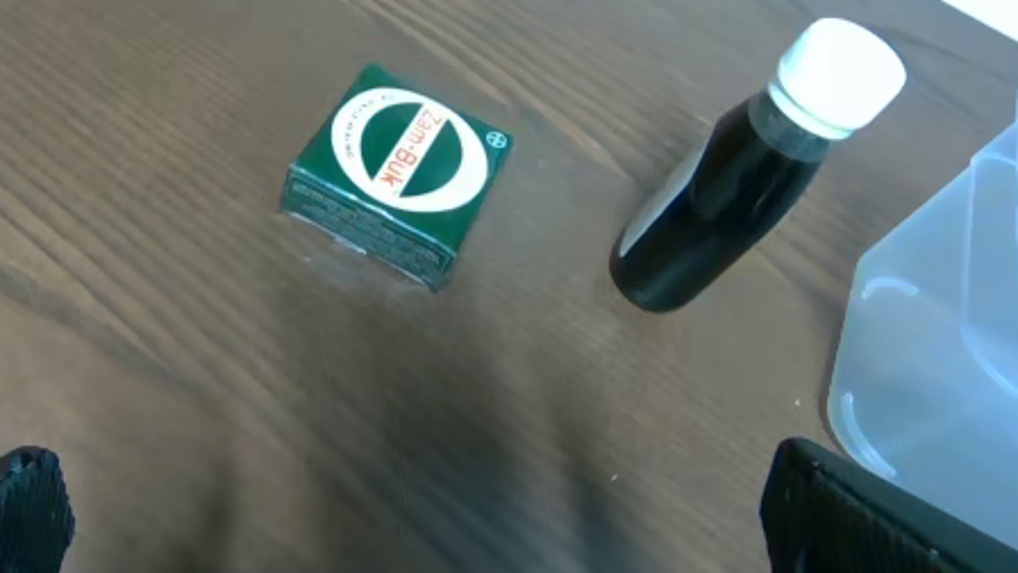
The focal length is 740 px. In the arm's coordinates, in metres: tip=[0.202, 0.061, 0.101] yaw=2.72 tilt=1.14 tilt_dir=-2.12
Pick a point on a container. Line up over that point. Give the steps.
Container: at (975, 371)
Going straight down, the gripper lands: below the image
Error right in the image ≈ 0.195 m
Error up in the image ≈ 0.070 m
Image right, in the arm's axes = (cos(yaw), sin(yaw)) = (cos(2.72), sin(2.72)) = (-0.912, 0.409)
Image up, in the arm's axes = (-sin(yaw), cos(yaw)) = (-0.409, -0.912)
Move = error right · image right + error up · image up = 0.195 · (-0.912, 0.409) + 0.070 · (-0.409, -0.912) = (-0.206, 0.016) m
Goal = tip + move = (0.202, 0.061) + (-0.206, 0.016) = (-0.004, 0.077) m
Length of the move = √((-0.206)² + 0.016²) = 0.207 m
Lined up already (within 0.02 m)? 0.207 ≥ 0.02, so no
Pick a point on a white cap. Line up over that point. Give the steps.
White cap: at (839, 71)
Going straight down, the gripper lands: below the image
Error right in the image ≈ 0.127 m
Error up in the image ≈ 0.127 m
Image right, in the arm's axes = (cos(yaw), sin(yaw)) = (cos(2.72), sin(2.72)) = (-0.912, 0.409)
Image up, in the arm's axes = (-sin(yaw), cos(yaw)) = (-0.409, -0.912)
Move = error right · image right + error up · image up = 0.127 · (-0.912, 0.409) + 0.127 · (-0.409, -0.912) = (-0.168, -0.064) m
Goal = tip + move = (0.202, 0.061) + (-0.168, -0.064) = (0.034, -0.003) m
Length of the move = √((-0.168)² + (-0.064)²) = 0.180 m
Lined up already (within 0.02 m)? 0.180 ≥ 0.02, so no
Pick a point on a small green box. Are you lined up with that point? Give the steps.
Small green box: at (396, 167)
Going straight down, the gripper lands: below the image
Error right in the image ≈ 0.022 m
Error up in the image ≈ 0.138 m
Image right, in the arm's axes = (cos(yaw), sin(yaw)) = (cos(2.72), sin(2.72)) = (-0.912, 0.409)
Image up, in the arm's axes = (-sin(yaw), cos(yaw)) = (-0.409, -0.912)
Move = error right · image right + error up · image up = 0.022 · (-0.912, 0.409) + 0.138 · (-0.409, -0.912) = (-0.077, -0.117) m
Goal = tip + move = (0.202, 0.061) + (-0.077, -0.117) = (0.125, -0.056) m
Length of the move = √((-0.077)² + (-0.117)²) = 0.140 m
Lined up (within 0.02 m)? 0.140 ≥ 0.02, so no
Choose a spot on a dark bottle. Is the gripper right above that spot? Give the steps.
Dark bottle: at (728, 192)
Going straight down, the gripper lands: below the image
Error right in the image ≈ 0.122 m
Error up in the image ≈ 0.121 m
Image right, in the arm's axes = (cos(yaw), sin(yaw)) = (cos(2.72), sin(2.72)) = (-0.912, 0.409)
Image up, in the arm's axes = (-sin(yaw), cos(yaw)) = (-0.409, -0.912)
Move = error right · image right + error up · image up = 0.122 · (-0.912, 0.409) + 0.121 · (-0.409, -0.912) = (-0.161, -0.060) m
Goal = tip + move = (0.202, 0.061) + (-0.161, -0.060) = (0.041, 0.001) m
Length of the move = √((-0.161)² + (-0.060)²) = 0.172 m
Lined up (within 0.02 m)? 0.172 ≥ 0.02, so no
